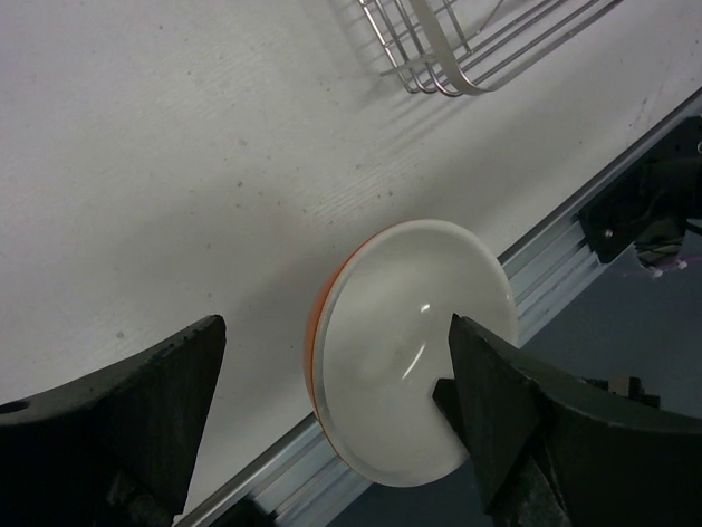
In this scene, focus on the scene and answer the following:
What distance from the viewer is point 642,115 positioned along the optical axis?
0.461m

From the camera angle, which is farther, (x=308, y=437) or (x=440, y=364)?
(x=308, y=437)

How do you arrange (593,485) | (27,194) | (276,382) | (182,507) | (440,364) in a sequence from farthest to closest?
(276,382) → (27,194) → (440,364) → (182,507) → (593,485)

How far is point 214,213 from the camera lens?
314 mm

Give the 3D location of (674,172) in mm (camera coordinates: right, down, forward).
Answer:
(321, -90, 423)

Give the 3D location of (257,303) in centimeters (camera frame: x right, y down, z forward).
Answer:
(-7.2, 3.1, 33.6)

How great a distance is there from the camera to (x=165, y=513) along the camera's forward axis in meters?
0.099

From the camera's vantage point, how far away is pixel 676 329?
1.763 ft

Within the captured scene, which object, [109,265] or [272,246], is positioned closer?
[109,265]

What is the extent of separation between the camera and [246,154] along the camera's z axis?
31.5cm

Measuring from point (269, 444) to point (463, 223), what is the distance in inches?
10.06

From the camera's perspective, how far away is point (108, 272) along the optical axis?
294mm

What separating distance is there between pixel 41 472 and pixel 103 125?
0.274 m

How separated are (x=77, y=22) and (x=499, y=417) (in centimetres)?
32.0

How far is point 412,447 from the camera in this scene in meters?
0.211

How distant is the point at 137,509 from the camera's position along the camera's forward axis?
0.285ft

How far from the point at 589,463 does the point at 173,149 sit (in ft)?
0.997

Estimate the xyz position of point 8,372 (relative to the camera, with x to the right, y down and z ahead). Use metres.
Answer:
(-0.223, 0.071, 0.281)

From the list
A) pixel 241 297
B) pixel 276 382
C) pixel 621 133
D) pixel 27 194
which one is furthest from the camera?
pixel 621 133

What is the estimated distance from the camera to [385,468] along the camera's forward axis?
0.204 metres

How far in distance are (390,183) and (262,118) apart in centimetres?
11.3

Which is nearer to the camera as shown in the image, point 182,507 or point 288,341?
point 182,507

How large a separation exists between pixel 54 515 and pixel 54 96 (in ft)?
0.921
